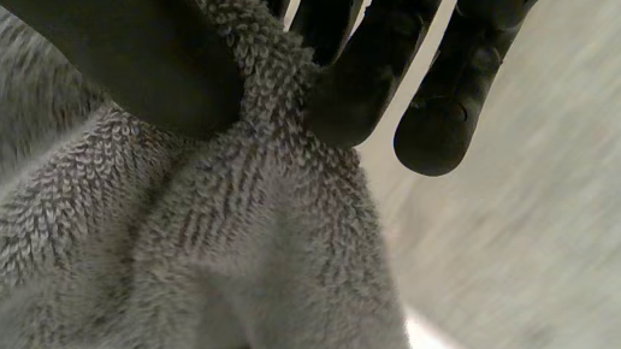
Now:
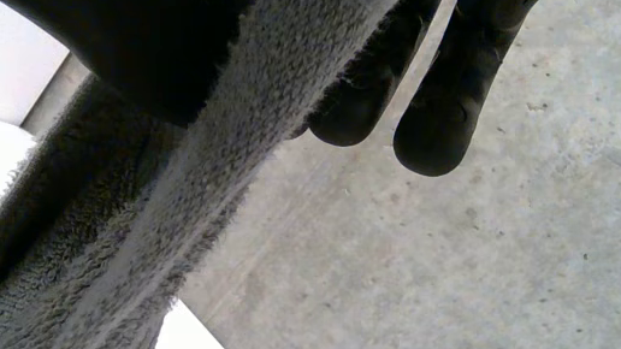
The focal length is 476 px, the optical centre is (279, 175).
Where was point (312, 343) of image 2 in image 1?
[508, 274]
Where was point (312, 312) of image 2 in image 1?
[501, 234]
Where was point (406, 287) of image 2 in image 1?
out of view
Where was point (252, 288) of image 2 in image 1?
[412, 217]
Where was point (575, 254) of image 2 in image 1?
out of view
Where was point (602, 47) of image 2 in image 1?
out of view
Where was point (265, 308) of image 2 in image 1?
[434, 240]
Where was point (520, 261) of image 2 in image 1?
out of view
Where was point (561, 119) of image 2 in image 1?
out of view
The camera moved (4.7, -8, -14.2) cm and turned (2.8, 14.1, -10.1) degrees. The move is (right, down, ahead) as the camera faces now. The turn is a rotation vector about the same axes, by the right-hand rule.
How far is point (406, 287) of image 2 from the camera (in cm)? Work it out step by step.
Match in image 1: out of view, so can't triangulate
Depth ~ 66.7 cm
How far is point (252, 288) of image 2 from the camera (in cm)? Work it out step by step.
Match in image 1: (412, 217)
Lens distortion: small
Corrected for the turn = (412, 217) rotated by (-2.8, -14.1, 10.1) degrees = (281, 251)
Disparity in y = 251 - 288 = -37 px
Pixels from centre = 251 - 175 = 76 px
Depth = (focal length * move down - pixels from centre * move ahead) / disparity = (476 * (-8) - 76 * (-14.2)) / (-37) = (-3808 - (-1079.2)) / (-37) = -2728.8 / (-37) = 73.8 cm
